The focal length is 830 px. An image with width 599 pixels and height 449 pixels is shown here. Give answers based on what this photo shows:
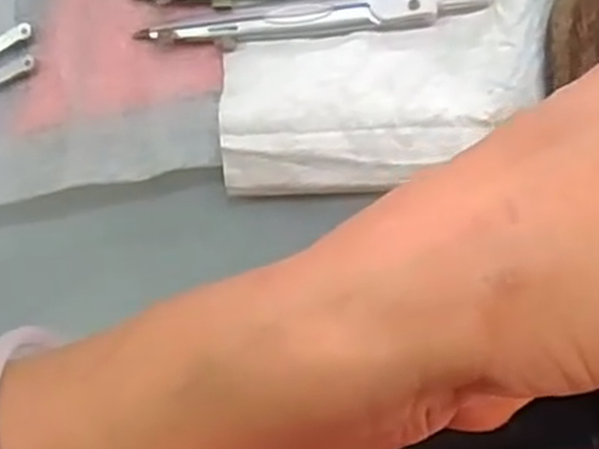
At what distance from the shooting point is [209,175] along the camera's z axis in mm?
306

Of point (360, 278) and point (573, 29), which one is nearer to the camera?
point (360, 278)

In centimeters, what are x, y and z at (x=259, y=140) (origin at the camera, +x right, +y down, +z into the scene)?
(-1.4, -3.0, 29.3)

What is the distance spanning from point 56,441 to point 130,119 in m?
0.174

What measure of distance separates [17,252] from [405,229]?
0.206 metres

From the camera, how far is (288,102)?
296mm

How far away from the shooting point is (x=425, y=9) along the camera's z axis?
0.296 meters

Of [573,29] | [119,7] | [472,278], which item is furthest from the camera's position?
[119,7]

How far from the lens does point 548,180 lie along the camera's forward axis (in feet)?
0.493

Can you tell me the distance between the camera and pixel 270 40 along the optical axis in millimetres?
314

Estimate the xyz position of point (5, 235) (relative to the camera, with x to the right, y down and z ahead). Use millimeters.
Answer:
(-111, 4, 313)

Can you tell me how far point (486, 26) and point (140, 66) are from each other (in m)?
0.130

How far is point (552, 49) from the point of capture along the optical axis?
0.285m

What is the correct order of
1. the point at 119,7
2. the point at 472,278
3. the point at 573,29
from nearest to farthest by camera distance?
the point at 472,278 < the point at 573,29 < the point at 119,7

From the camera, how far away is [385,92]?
0.965 ft

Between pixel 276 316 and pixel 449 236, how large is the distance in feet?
0.109

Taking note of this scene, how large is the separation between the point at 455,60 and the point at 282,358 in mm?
179

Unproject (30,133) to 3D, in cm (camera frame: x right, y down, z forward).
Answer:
(-10.4, -3.5, 31.8)

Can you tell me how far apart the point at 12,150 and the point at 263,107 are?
0.330 ft

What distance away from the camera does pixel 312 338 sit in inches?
5.75

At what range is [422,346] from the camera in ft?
0.471

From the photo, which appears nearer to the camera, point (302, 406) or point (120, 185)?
point (302, 406)
